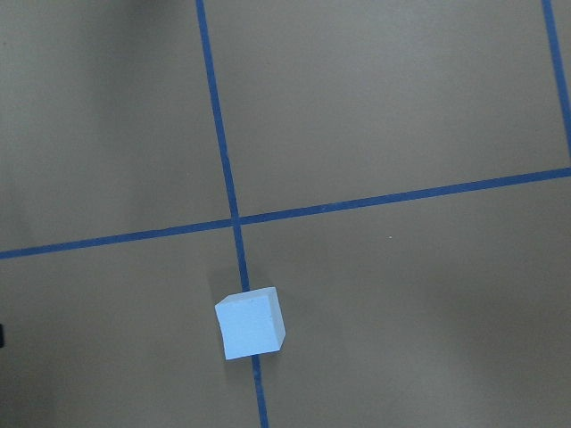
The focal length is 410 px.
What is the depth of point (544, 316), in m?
0.460
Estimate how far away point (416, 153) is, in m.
0.480
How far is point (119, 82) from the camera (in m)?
0.532
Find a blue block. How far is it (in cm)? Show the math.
Pixel: (251, 320)
Edge pixels: (220, 329), (281, 317)
Span in the image = sqrt((281 - 220)**2 + (329 - 317)**2) = 62 px
Real span ~ 7.1 cm
Distance from the camera = focal length * real span / span in the image = 410 * 7.1 / 62 = 47.0 cm
